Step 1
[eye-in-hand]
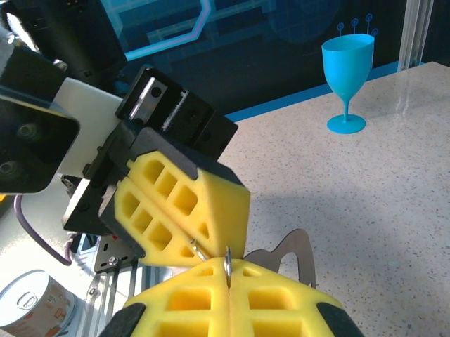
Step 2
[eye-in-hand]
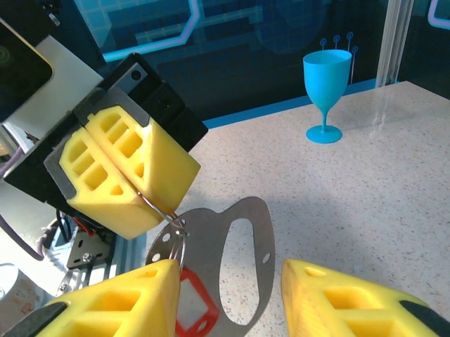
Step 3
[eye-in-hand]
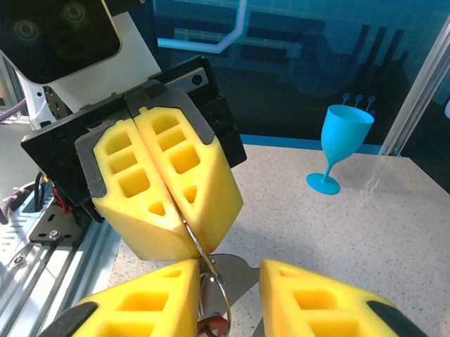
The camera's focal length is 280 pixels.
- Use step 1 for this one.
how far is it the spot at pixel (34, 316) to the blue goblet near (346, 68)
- Somewhere around 578 mm.
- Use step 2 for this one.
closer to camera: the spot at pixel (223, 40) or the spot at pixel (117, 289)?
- Going with the spot at pixel (117, 289).
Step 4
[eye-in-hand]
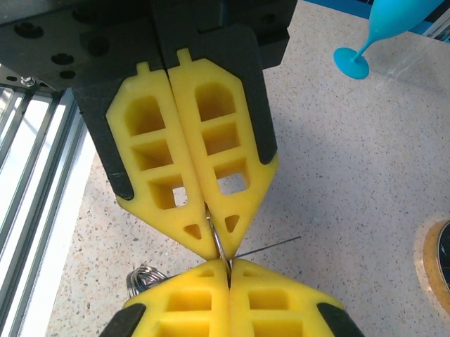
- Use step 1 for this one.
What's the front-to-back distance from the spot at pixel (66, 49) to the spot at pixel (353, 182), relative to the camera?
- Depth difference is 275 mm.
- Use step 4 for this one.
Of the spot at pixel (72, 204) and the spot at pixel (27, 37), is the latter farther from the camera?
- no
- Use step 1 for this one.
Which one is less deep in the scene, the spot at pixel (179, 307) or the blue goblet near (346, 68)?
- It looks like the spot at pixel (179, 307) is nearer.
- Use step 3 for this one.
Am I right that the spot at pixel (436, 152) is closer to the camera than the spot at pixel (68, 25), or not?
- no
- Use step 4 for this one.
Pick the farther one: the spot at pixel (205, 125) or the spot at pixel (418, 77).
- The more distant is the spot at pixel (418, 77).
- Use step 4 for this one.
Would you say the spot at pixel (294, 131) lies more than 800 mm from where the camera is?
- no
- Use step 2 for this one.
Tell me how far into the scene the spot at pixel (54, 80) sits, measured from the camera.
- The depth is 152 mm.
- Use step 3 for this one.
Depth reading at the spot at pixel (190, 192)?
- Roughly 93 mm.
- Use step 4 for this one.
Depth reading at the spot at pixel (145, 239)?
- Roughly 295 mm.
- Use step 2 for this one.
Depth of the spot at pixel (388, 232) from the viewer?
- I'd say 385 mm.
